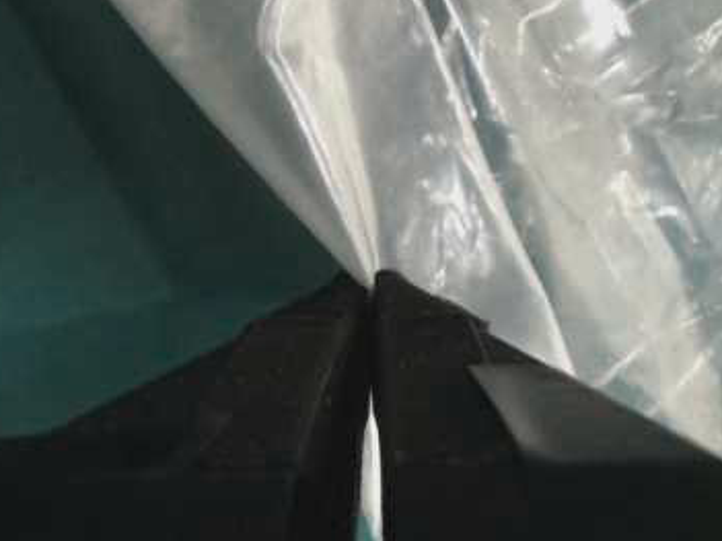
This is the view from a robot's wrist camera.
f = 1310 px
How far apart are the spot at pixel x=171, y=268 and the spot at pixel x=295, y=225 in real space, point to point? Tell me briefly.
Roughly 26 mm in a straight line.
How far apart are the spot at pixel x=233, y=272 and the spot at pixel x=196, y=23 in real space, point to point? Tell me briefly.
Roughly 33 mm in a straight line.
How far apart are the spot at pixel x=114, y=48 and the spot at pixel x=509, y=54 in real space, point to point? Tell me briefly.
Roughly 56 mm in a straight line.
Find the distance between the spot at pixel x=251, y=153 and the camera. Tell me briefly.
About 170 mm.
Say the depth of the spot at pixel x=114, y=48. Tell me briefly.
164 mm from the camera.
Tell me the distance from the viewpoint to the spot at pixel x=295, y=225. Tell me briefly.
About 174 mm.
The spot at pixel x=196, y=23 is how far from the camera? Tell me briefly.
It's about 165 mm away.
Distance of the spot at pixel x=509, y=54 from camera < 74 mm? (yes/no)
no
